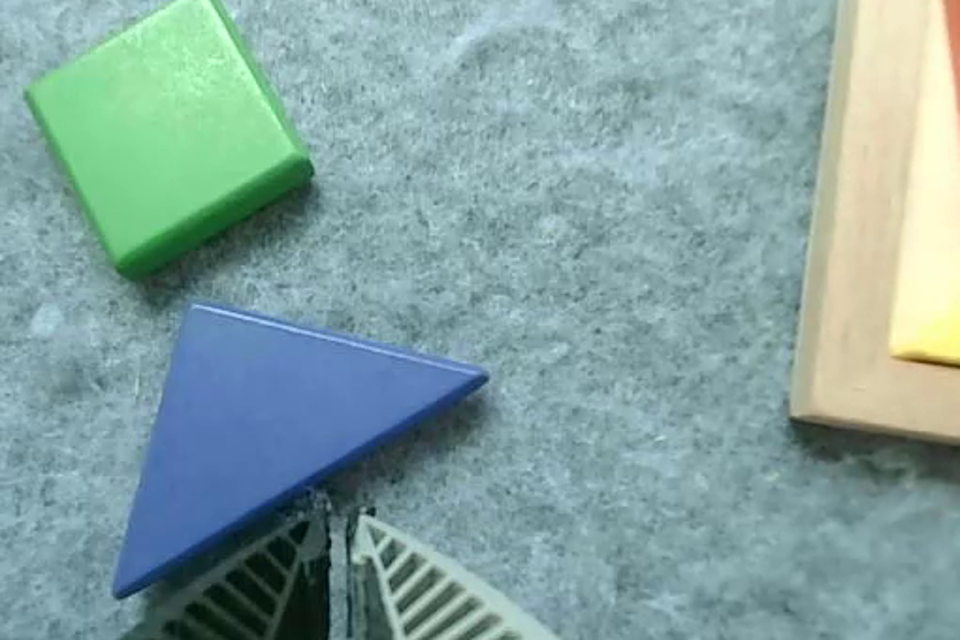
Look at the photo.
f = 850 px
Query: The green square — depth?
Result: approx. 5.3 inches
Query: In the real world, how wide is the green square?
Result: approx. 1.4 inches
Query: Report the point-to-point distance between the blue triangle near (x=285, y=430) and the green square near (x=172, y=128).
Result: approx. 2.0 inches
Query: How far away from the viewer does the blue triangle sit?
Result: approx. 5.0 inches
